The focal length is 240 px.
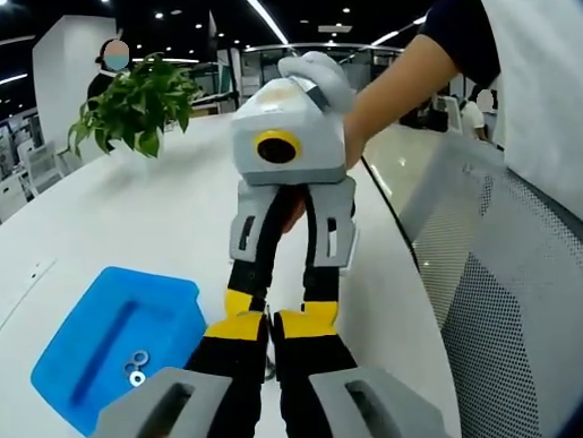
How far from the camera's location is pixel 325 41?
452.9cm

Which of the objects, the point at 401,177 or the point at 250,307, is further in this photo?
the point at 401,177

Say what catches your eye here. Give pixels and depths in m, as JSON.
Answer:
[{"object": "potted plant", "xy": [134, 102], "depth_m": 0.416}]

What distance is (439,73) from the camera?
7.63 inches

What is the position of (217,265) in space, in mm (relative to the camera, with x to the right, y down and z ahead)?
(-90, 59, 284)

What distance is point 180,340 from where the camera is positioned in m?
0.16

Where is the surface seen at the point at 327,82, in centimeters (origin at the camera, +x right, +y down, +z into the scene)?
(2.3, -8.0, 12.4)

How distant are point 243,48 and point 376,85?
5.99m

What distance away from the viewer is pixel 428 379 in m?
0.15

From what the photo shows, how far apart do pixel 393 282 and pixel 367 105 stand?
19.0 cm

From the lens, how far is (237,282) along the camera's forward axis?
0.520 feet

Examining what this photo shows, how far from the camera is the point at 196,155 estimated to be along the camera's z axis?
702mm

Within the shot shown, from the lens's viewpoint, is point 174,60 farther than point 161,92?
Yes

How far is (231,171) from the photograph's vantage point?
56.0cm

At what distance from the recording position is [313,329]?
0.09m

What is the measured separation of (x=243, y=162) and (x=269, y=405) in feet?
0.60

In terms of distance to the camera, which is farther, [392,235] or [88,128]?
[88,128]

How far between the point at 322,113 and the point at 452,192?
0.818 feet
